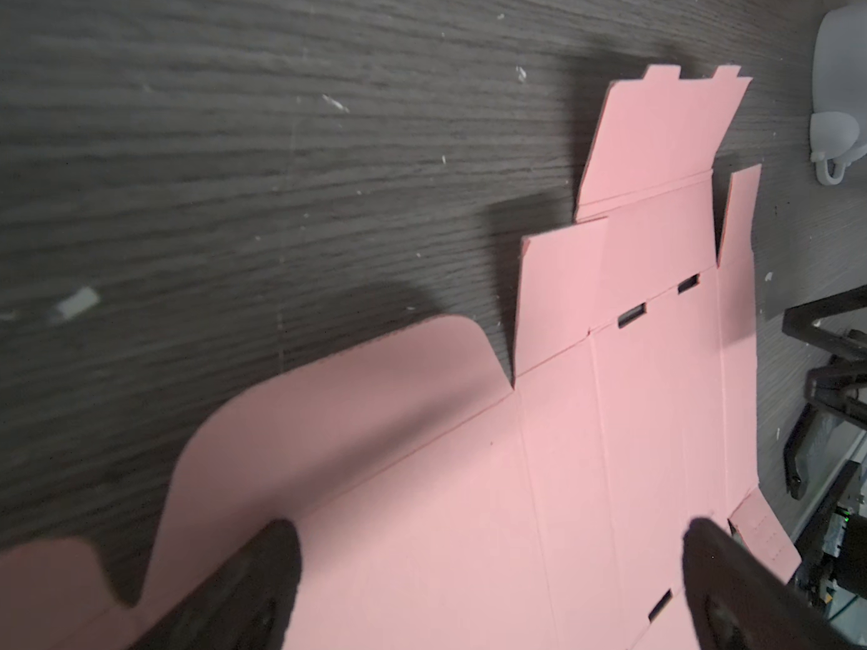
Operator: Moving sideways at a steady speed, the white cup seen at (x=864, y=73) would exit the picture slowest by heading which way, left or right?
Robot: left
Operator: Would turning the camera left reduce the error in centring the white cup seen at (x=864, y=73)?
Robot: no
